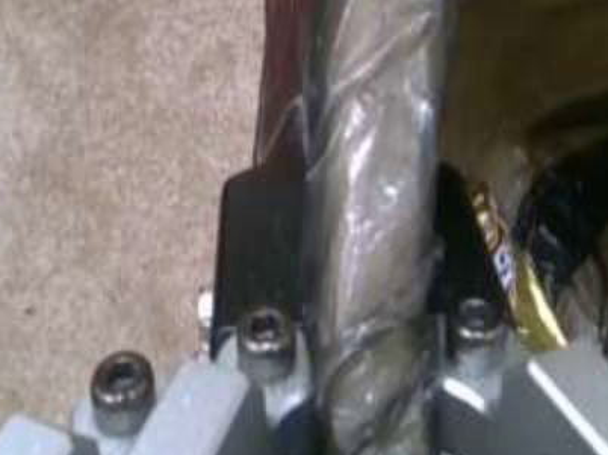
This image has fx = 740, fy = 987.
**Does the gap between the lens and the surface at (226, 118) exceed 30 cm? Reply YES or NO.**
YES

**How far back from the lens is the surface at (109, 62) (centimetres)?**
58.3 cm

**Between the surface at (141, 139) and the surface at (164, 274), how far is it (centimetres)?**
9.4 cm

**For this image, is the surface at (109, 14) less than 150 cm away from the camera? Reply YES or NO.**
YES

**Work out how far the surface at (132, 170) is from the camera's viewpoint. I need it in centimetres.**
53.3 cm

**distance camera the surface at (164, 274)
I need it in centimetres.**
49.3 cm

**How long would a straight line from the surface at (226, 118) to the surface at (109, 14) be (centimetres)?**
13.3 cm

